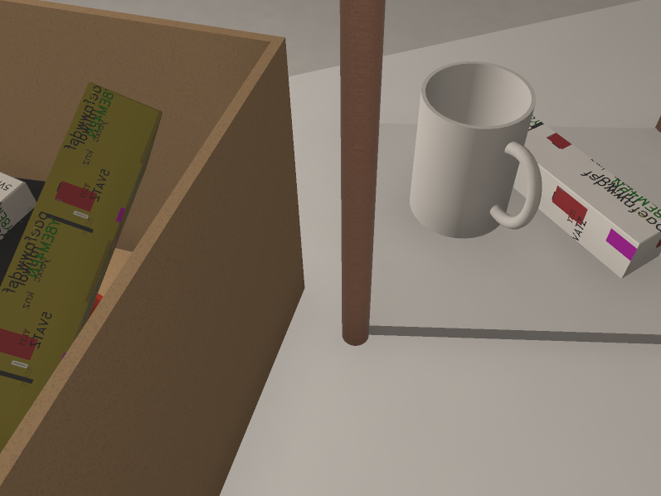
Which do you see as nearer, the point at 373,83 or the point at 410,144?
the point at 373,83

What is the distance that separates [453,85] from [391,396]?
24.3 cm

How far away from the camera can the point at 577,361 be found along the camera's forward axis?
465 millimetres

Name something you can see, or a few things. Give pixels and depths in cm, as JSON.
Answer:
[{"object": "mug", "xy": [473, 157], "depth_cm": 46.2}, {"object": "box", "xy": [592, 203], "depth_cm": 49.4}]

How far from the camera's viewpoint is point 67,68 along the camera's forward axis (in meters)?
0.402

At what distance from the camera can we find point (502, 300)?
1.595ft

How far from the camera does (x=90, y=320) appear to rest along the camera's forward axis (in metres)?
0.228

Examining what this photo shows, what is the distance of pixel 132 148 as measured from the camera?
11.77 inches

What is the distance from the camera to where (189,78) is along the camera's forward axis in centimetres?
37.9

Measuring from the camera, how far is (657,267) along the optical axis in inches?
19.86

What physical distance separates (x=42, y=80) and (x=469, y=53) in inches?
18.59

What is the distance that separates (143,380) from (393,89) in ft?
1.615

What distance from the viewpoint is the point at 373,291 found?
494mm

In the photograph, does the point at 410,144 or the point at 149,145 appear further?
the point at 410,144

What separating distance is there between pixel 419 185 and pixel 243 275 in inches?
8.12

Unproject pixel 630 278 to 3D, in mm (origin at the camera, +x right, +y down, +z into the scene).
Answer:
(231, 23, 498)

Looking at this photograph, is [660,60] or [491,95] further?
[660,60]

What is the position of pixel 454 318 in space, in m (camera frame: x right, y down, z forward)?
(0.091, 0.052, 0.476)
